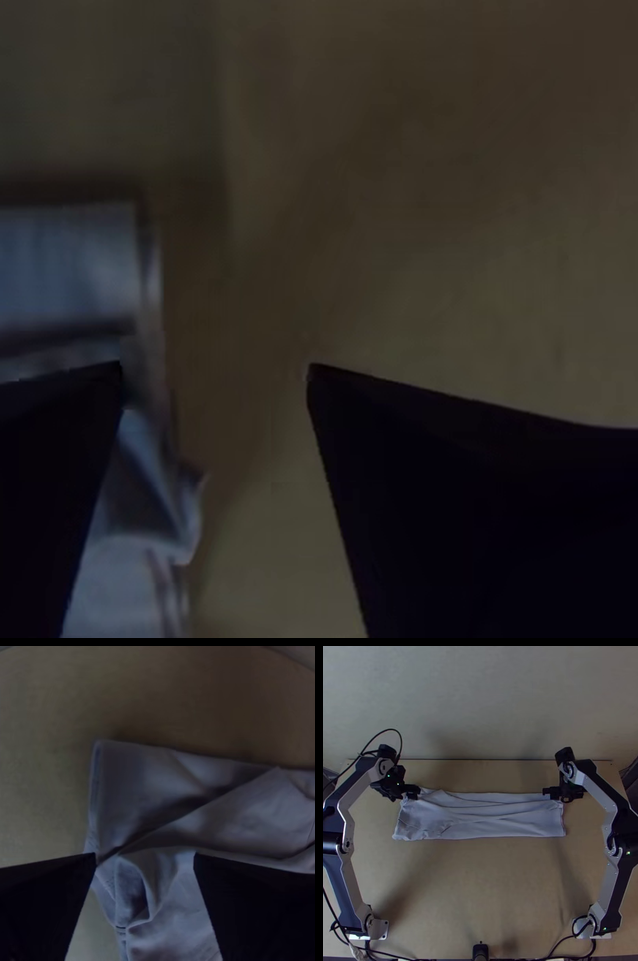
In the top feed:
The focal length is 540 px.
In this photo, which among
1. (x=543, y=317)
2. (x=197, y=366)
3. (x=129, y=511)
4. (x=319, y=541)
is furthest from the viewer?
(x=543, y=317)

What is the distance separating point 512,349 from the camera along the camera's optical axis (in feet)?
0.62

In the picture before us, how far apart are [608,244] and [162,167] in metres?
0.18

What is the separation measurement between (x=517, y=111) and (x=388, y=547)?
0.16 m

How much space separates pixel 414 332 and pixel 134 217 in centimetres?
9.2

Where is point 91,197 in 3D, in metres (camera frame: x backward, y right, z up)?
(-0.128, -0.058, 0.031)

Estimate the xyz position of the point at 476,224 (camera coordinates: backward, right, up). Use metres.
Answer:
(-0.175, 0.054, 0.030)

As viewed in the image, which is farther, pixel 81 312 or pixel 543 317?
pixel 543 317

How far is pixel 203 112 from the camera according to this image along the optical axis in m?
0.14

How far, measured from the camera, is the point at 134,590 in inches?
5.55

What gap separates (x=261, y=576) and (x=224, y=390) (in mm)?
66

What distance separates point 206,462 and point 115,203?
2.99 inches

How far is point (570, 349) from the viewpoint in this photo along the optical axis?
0.660ft

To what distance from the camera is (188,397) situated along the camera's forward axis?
0.14m

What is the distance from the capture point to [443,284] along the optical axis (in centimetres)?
17.2

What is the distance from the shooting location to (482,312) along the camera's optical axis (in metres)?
0.18

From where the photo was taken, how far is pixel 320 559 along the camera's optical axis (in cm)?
16.8

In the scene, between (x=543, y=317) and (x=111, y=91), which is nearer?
(x=111, y=91)

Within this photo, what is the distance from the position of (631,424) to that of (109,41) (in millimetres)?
265

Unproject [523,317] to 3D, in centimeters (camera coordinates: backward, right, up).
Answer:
(-18.8, 7.5, -0.1)

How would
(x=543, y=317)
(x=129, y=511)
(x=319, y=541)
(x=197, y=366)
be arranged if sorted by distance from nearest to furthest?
(x=129, y=511)
(x=197, y=366)
(x=319, y=541)
(x=543, y=317)

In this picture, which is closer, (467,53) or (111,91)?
(111,91)

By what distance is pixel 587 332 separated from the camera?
0.20 m
